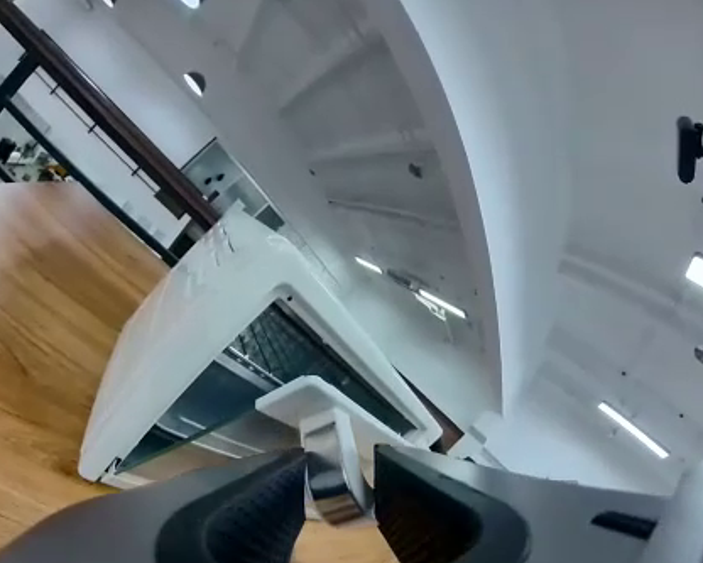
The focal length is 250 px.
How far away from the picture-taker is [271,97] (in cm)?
471.1

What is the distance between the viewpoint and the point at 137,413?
0.416 feet

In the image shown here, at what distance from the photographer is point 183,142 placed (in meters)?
4.724

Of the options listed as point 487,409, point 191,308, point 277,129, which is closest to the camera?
point 191,308

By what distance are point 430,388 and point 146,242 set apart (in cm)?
546.7

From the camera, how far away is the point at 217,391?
31.1 centimetres

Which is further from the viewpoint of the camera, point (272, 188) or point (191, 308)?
point (272, 188)

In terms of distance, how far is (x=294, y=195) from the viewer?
20.670 ft

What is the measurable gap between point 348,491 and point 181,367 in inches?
4.95

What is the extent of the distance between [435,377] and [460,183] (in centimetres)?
461.7

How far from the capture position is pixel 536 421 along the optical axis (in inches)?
142.07

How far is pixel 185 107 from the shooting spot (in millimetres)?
4431

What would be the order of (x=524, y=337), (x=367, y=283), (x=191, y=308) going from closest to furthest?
(x=191, y=308)
(x=524, y=337)
(x=367, y=283)

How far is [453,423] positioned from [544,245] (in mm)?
3690

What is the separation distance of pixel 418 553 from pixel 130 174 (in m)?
6.531

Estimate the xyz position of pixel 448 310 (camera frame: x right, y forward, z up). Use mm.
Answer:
(2130, 5401, -592)

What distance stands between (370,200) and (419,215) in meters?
1.322

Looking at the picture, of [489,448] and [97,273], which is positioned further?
[489,448]

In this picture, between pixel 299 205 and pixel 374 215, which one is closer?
pixel 374 215

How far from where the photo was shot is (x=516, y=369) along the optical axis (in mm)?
3311

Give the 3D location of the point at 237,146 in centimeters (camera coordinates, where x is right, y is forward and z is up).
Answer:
(-247.6, 519.1, 310.3)

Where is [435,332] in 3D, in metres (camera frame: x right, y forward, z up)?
(1.992, 5.823, -1.165)

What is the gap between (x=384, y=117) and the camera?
3.385 m
